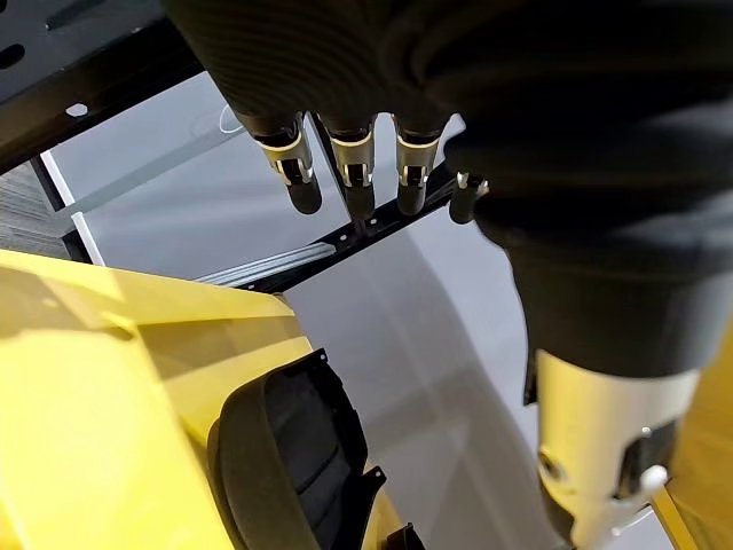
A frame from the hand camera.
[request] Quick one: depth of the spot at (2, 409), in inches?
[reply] 4.6 in.
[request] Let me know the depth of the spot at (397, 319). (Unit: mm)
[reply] 802 mm.
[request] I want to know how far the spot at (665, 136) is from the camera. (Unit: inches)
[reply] 1.7 in.
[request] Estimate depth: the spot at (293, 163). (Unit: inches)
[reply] 5.8 in.
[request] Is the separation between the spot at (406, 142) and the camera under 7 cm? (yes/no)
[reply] No.
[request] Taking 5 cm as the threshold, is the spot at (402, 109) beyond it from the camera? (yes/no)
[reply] Yes.
